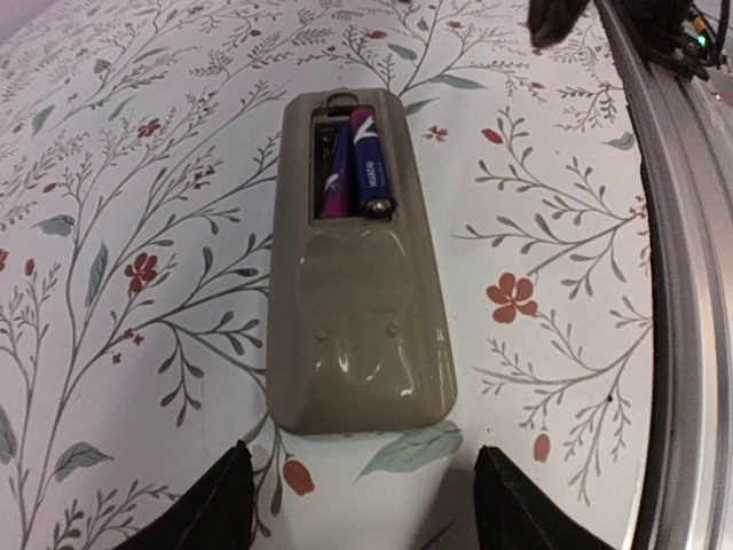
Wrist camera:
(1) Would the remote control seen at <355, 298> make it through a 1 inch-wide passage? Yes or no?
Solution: no
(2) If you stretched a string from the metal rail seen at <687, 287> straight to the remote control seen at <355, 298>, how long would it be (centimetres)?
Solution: I'd say 14 centimetres.
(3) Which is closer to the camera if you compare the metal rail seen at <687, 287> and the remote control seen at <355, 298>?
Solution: The remote control is closest.
